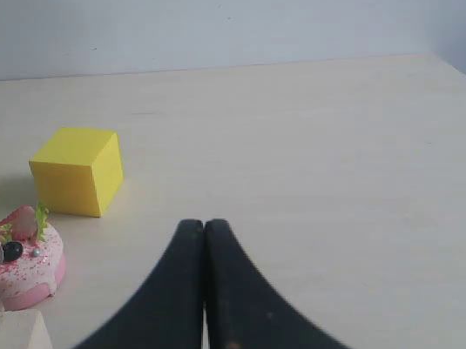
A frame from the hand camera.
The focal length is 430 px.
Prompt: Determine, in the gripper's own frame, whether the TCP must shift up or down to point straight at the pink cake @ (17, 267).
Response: In the gripper's own frame, pointing straight at the pink cake @ (17, 267) requires the gripper to move down.

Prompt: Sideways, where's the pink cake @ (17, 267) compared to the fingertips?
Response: Roughly 12.6 centimeters left for the pink cake @ (17, 267).

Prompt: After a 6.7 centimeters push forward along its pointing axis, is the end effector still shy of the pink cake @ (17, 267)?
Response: Yes.

